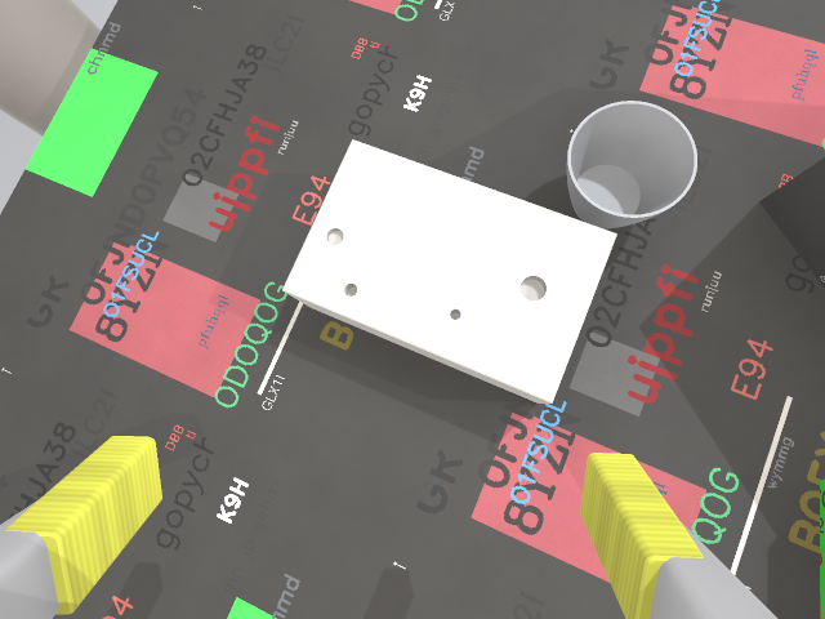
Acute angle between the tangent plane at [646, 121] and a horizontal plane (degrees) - 80°
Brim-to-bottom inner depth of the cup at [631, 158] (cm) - 3.8cm
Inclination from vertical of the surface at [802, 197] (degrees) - 0°
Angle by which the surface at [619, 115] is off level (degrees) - 81°
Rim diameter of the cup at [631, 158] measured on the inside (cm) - 4.7cm
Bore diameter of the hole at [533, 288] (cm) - 1.0cm
